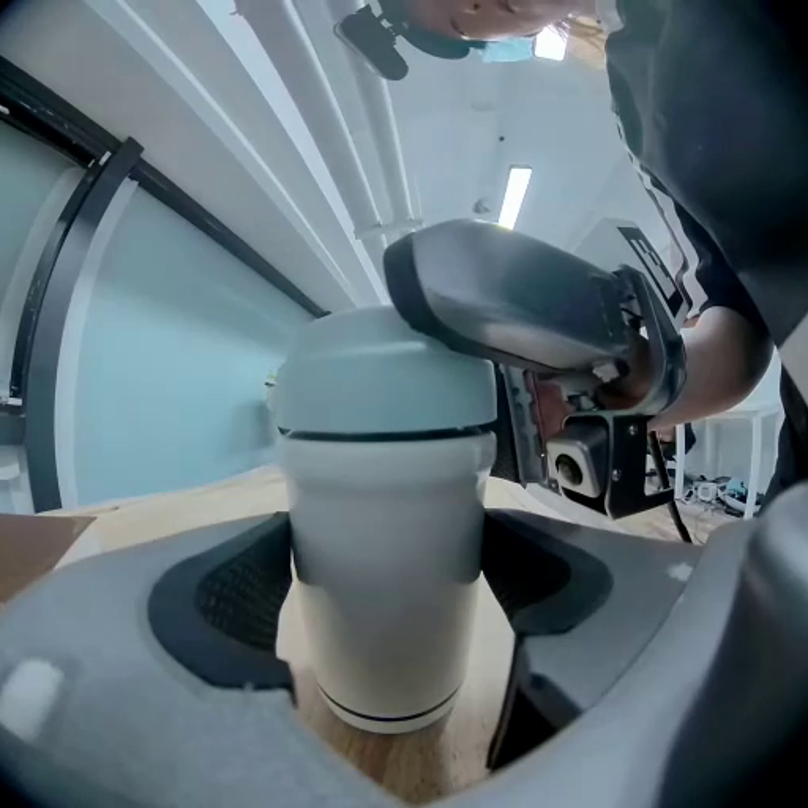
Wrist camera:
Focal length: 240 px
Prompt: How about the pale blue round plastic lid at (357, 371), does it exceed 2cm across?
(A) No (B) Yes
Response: B

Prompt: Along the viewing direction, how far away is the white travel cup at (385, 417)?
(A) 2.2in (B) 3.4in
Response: A

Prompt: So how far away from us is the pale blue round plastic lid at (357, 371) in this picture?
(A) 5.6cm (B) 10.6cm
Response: A

